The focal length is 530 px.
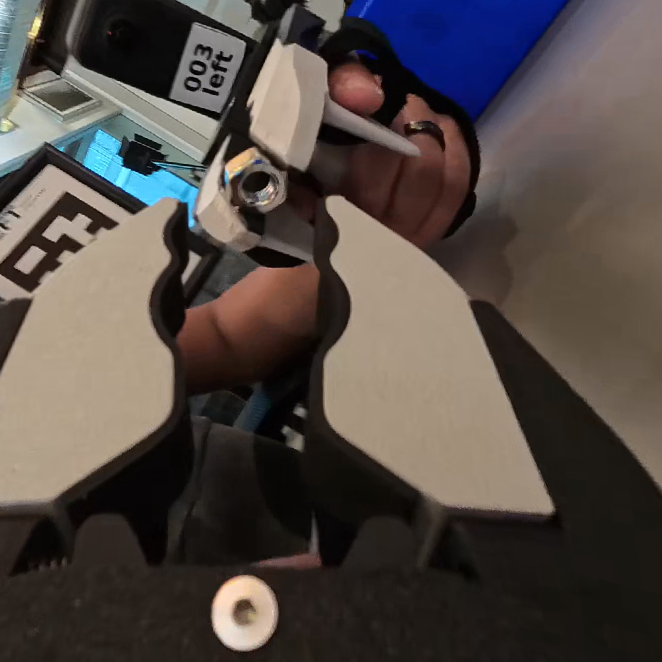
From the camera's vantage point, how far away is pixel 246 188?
142 millimetres

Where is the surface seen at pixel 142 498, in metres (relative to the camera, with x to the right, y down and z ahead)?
(-0.026, 0.022, 0.072)

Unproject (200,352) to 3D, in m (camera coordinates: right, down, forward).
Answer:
(-0.124, 0.018, 0.490)

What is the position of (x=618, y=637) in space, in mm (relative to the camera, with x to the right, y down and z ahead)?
(26, 28, 62)

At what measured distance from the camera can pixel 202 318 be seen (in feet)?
1.631

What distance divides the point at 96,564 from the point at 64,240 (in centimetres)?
72.1

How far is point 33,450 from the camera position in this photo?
0.066 meters

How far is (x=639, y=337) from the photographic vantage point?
0.510 ft

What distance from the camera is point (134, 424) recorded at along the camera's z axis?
7.1 centimetres

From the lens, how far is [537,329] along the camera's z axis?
0.634 ft

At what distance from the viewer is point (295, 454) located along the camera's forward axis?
39.0cm

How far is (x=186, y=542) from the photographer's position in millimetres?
323

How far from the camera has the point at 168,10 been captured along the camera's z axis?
0.217m
